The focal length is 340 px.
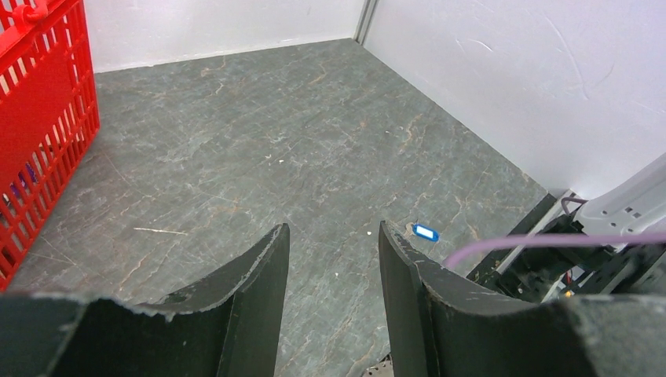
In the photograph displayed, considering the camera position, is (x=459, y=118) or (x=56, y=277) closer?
(x=56, y=277)

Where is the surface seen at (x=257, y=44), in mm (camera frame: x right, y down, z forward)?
(-202, -364, 849)

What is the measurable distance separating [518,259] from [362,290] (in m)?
0.290

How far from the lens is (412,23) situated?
0.932m

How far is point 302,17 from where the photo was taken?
886 millimetres

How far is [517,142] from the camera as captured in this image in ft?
2.759

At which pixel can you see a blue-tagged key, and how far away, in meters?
(425, 231), 0.588 meters

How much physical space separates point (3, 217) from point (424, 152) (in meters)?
0.672

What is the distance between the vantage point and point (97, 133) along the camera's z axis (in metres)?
0.546

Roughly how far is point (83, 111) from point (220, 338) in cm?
55.0

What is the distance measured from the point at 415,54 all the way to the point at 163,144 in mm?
713

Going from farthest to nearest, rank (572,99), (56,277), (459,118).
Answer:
(459,118), (572,99), (56,277)

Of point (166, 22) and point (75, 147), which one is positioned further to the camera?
point (166, 22)

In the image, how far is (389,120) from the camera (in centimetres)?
79.2

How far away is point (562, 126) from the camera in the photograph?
0.756m

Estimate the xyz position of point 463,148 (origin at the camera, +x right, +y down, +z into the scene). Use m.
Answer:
(0.295, -0.097, 0.797)

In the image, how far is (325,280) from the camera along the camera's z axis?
1.585ft

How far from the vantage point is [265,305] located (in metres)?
0.098
